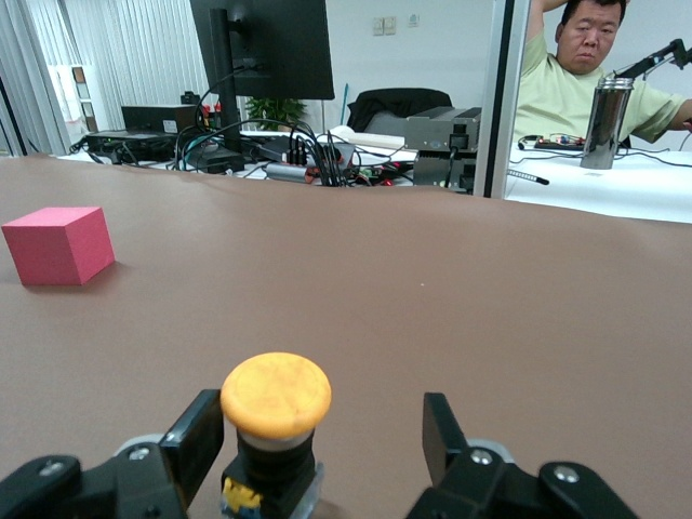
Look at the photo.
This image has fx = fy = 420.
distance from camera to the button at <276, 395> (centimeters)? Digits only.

14.2

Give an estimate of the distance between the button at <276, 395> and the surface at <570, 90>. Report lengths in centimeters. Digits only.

161.5

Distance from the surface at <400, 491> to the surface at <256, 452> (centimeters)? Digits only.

8.5

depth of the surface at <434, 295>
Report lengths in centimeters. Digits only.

36.2

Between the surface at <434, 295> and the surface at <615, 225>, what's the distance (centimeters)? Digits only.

30.9

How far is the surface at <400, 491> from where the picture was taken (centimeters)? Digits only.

19.2

